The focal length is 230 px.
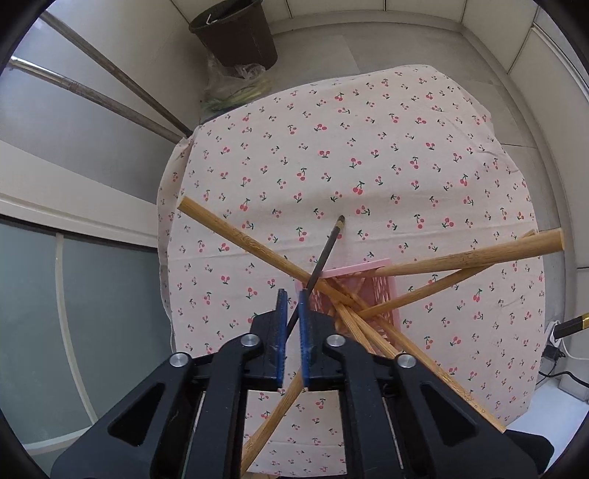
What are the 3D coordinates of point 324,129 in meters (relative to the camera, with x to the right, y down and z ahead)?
(0.042, -0.157, 0.292)

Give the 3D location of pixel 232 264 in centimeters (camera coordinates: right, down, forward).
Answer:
(-8.6, 3.2, 30.3)

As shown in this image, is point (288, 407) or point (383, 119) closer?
point (288, 407)

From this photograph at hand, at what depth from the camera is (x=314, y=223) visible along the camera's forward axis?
11.19 inches

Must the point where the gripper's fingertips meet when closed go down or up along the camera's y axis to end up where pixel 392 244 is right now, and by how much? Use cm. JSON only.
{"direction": "up", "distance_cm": 3.0}

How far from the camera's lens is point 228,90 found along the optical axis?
622mm

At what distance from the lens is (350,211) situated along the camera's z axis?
27.5cm

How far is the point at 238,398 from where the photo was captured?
52 millimetres

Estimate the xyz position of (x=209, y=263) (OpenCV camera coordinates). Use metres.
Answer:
(-0.124, 0.033, 0.312)

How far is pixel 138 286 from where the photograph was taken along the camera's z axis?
30.6cm

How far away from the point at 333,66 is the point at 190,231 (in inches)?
28.17

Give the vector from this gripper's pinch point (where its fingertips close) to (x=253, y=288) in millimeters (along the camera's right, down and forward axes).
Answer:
(-54, 28, 161)

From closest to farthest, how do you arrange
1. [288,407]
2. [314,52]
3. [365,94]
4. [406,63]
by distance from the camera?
[288,407], [365,94], [406,63], [314,52]

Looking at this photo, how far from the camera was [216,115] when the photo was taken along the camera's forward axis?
0.655 meters

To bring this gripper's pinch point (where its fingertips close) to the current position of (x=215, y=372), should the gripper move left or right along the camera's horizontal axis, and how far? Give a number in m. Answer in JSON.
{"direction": "left", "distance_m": 0.025}

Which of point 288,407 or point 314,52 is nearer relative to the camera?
point 288,407

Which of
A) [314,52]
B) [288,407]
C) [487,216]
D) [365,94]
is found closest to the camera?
[288,407]

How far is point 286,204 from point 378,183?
120 millimetres

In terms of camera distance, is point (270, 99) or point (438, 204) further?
point (270, 99)

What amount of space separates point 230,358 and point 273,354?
17mm

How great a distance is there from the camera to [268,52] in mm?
602

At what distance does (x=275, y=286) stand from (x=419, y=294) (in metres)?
0.195

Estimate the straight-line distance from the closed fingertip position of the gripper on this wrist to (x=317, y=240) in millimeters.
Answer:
158

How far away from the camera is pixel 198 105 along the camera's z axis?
0.659 meters

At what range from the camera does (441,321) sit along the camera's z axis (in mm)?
231

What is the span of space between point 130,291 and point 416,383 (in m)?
0.381

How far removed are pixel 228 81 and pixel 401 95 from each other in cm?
60.7
